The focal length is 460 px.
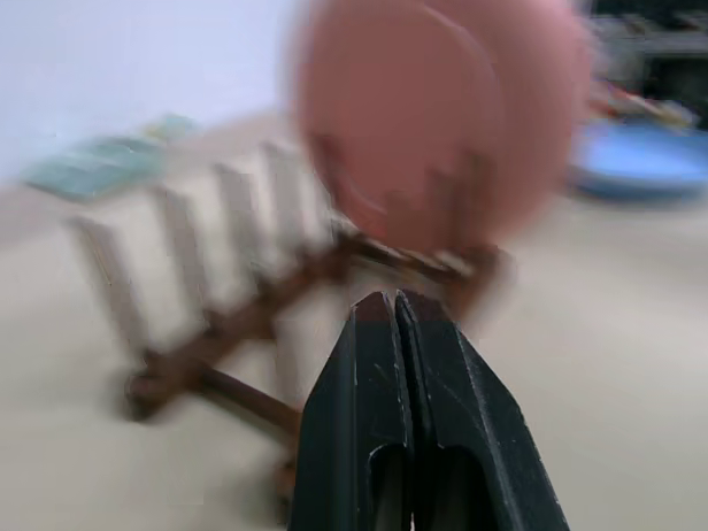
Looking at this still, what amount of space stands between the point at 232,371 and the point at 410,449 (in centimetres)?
19.9

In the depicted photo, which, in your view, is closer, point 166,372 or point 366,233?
point 166,372

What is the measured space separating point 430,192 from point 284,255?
128 mm

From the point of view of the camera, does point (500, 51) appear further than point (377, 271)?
No

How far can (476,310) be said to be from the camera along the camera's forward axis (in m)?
0.28

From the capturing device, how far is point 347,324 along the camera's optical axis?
8.0 centimetres

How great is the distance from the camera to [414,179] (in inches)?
11.23

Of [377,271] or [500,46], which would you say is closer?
[500,46]

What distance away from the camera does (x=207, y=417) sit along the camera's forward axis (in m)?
0.21

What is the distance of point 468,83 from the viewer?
239 mm

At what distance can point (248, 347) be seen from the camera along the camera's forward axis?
0.26 metres

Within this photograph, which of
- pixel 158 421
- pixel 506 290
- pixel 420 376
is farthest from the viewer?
pixel 506 290

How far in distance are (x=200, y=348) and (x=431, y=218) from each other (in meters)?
0.16

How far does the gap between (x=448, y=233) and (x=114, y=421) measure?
212mm

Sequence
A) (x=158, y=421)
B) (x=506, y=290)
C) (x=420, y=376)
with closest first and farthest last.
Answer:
(x=420, y=376), (x=158, y=421), (x=506, y=290)

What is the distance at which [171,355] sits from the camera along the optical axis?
0.24 meters

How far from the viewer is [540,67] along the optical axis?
219 millimetres

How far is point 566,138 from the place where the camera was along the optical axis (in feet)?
0.78

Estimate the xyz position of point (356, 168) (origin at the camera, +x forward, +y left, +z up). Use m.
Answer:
(0.307, -0.002, 0.066)

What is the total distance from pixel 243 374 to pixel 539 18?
22.8 centimetres

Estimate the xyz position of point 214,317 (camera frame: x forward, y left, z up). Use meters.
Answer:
(0.268, 0.082, -0.031)

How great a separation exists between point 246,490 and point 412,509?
138mm

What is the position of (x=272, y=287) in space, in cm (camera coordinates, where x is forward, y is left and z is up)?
(29.0, 5.2, -1.4)
